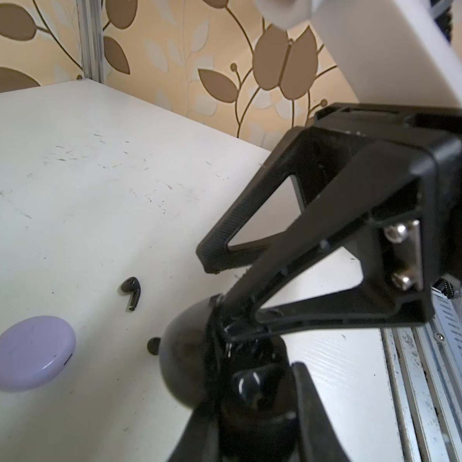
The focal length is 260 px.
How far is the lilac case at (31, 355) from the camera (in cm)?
18.8
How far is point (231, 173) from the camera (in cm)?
49.5
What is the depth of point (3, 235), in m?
0.264
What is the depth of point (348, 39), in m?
0.092
